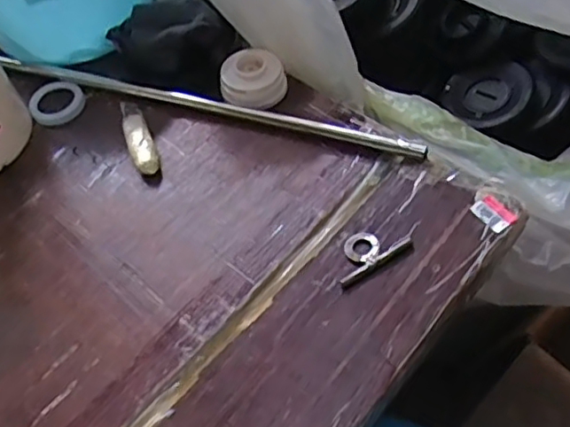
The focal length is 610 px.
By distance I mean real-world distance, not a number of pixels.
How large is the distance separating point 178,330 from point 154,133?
22.3 centimetres

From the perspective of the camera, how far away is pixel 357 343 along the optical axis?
18.44 inches

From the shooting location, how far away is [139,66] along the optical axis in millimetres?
654

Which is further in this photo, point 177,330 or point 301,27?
point 301,27

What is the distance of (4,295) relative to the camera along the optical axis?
52.8 centimetres

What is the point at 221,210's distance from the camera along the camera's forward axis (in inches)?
21.94

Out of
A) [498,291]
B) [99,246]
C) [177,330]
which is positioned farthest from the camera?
[498,291]

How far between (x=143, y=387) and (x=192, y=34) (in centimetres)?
36.3

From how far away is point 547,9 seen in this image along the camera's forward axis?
57.4 centimetres

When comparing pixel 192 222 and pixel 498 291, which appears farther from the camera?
pixel 498 291

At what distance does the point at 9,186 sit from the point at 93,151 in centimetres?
8.5

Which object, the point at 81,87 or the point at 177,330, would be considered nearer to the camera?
the point at 177,330

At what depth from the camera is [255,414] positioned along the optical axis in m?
0.445

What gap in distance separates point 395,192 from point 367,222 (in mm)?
44

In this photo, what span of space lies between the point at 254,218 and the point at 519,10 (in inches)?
12.86

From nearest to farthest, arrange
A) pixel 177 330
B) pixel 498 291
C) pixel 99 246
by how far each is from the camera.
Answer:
pixel 177 330
pixel 99 246
pixel 498 291

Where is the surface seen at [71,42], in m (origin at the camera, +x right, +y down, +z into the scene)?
(-0.229, -0.184, 0.665)

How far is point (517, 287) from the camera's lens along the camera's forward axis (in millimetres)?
598

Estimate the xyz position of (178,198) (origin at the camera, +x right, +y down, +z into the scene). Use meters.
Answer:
(-0.099, -0.014, 0.573)

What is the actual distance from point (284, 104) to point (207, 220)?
0.163m

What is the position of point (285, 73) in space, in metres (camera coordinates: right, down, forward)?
(0.001, -0.149, 0.649)

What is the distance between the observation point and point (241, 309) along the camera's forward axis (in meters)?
0.503

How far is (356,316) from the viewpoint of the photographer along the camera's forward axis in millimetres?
483
